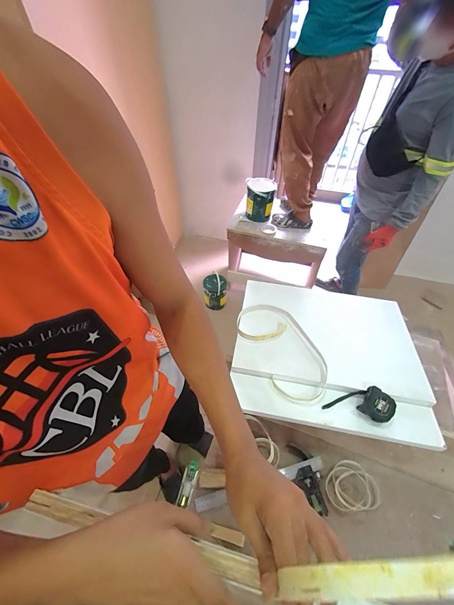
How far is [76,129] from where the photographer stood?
19.1cm

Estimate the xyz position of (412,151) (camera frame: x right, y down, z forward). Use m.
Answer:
(0.788, -0.640, 1.103)

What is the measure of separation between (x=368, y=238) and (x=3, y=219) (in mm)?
1474

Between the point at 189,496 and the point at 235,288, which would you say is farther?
the point at 235,288

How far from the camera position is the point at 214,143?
2.382m

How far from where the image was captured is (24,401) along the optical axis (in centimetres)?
24.9

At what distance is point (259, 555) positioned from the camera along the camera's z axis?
0.261 meters

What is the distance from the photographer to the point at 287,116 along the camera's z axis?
4.112 feet

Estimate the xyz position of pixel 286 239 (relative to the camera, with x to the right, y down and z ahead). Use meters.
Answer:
(0.360, -0.377, 1.565)

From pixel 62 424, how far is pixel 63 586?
0.134 meters

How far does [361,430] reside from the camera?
23.22 inches

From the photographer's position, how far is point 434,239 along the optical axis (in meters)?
1.980

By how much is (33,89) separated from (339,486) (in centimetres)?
80.8

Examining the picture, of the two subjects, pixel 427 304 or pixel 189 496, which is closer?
pixel 189 496

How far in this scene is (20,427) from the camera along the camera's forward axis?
9.80 inches

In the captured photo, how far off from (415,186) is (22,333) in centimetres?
146.9

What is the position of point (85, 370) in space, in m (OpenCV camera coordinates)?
(-0.172, 0.084, 0.318)

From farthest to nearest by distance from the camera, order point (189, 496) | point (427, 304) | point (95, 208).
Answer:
point (427, 304) → point (189, 496) → point (95, 208)

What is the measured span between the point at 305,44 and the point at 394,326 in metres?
1.125

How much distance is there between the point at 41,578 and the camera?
0.724ft

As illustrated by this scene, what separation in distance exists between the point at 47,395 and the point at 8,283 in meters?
0.141

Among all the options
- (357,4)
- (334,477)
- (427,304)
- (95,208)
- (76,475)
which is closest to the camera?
(95,208)

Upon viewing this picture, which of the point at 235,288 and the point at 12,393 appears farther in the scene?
the point at 235,288
